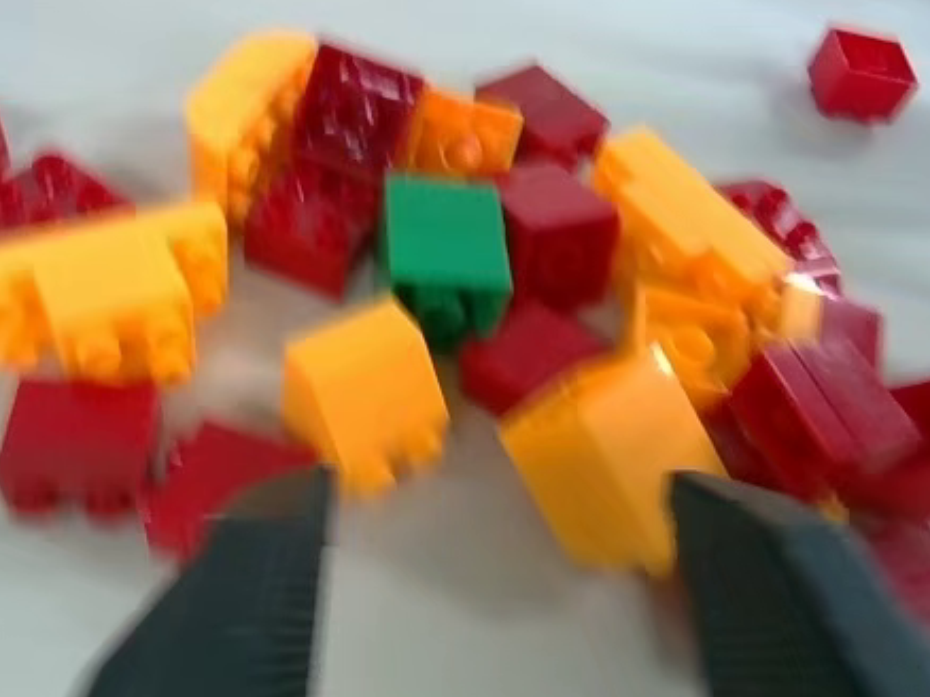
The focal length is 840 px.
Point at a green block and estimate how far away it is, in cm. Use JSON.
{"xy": [444, 247], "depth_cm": 20.3}
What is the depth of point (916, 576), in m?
0.198
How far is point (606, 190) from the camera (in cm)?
23.5
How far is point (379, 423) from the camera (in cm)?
18.6
